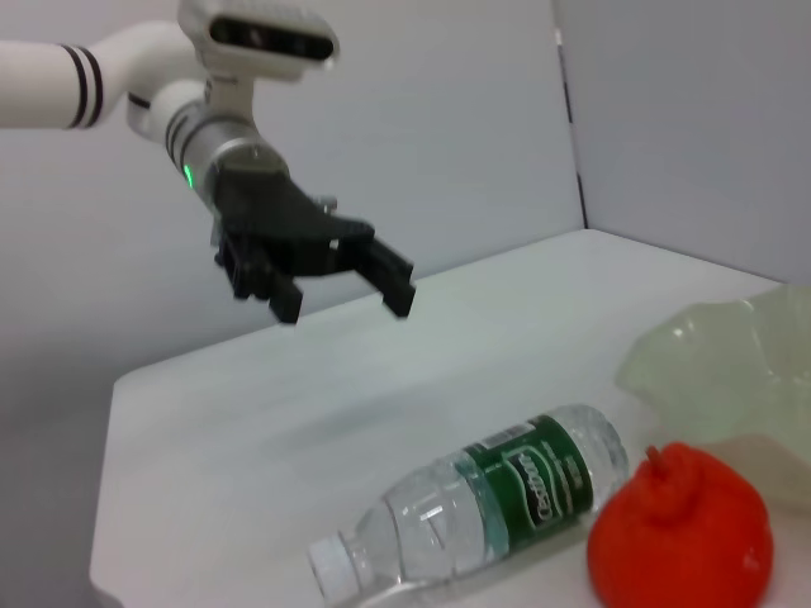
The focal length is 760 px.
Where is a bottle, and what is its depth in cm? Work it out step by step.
Pixel: (488, 494)
Opposite edges: (317, 580), (619, 441)
Span in pixels = sqrt((619 - 317)**2 + (580 - 441)**2) = 332 px
Physical span ~ 17.7 cm
Depth = focal length * physical span / span in pixels = 760 * 17.7 / 332 = 40.5 cm
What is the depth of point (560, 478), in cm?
40.3
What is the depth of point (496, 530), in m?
0.39
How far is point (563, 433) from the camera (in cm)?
41.6
